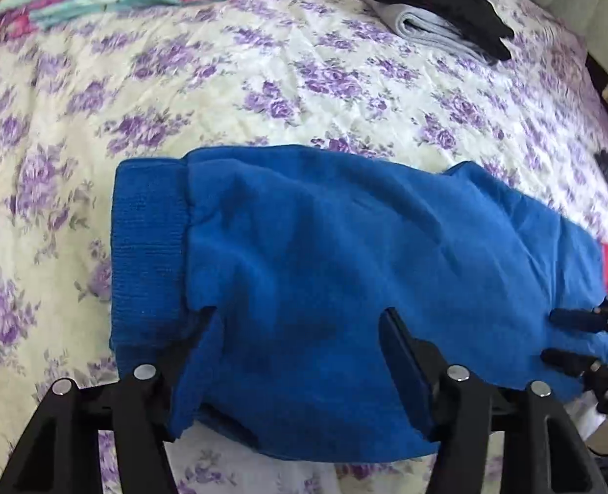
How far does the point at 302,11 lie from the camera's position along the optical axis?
309 mm

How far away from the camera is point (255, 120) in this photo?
7.85 inches

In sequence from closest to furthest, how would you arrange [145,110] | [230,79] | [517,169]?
[145,110] < [230,79] < [517,169]

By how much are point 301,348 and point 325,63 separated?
0.267m

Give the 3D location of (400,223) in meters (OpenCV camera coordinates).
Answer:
(0.053, -0.013, 0.161)

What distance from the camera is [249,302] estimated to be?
0.109 meters

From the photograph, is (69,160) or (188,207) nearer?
(188,207)

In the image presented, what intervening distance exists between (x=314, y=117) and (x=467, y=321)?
183 mm

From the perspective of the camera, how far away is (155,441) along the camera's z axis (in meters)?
0.049

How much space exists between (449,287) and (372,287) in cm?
6.0

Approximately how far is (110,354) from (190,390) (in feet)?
0.239

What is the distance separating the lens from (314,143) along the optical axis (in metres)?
0.211

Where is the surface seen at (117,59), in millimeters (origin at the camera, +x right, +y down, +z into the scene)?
(-176, -176, 203)

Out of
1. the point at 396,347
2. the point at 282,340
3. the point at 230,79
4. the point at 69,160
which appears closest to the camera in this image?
the point at 396,347

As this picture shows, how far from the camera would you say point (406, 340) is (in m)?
0.090

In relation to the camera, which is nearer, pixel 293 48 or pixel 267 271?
pixel 267 271

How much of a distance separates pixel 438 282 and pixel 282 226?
9.6 cm

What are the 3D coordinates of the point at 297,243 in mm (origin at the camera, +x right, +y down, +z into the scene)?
(-3, -2, 126)

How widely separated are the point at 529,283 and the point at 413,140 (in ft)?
0.509

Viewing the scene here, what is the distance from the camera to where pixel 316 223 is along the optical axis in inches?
5.10

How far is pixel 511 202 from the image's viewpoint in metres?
0.213

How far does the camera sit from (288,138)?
0.669 feet

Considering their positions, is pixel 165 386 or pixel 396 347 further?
pixel 396 347
